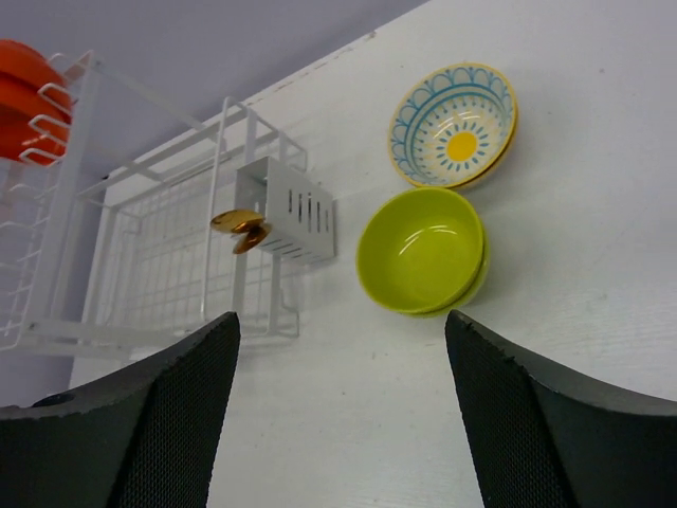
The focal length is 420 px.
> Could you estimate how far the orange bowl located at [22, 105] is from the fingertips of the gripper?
421 millimetres
